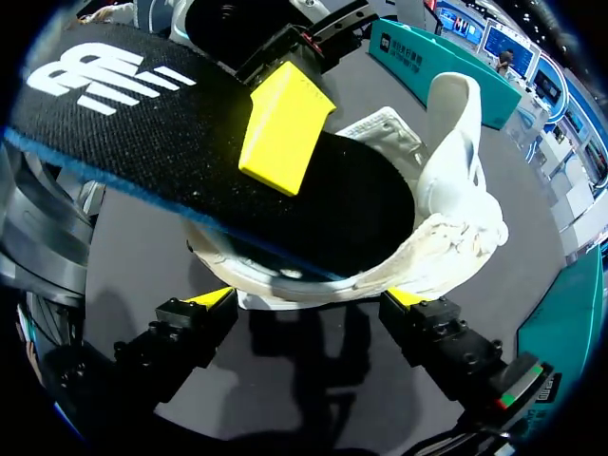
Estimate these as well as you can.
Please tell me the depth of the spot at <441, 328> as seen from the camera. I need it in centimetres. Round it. It's roughly 6 centimetres from the lens.
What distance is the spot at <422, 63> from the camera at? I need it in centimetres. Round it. The camera is 27 centimetres from the spot at <422, 63>.
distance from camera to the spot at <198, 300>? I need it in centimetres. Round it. 9 centimetres.
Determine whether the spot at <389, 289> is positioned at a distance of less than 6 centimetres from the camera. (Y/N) N.
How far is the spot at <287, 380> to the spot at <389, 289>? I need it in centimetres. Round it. About 12 centimetres apart.
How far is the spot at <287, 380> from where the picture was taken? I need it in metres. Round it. About 0.13 metres from the camera.
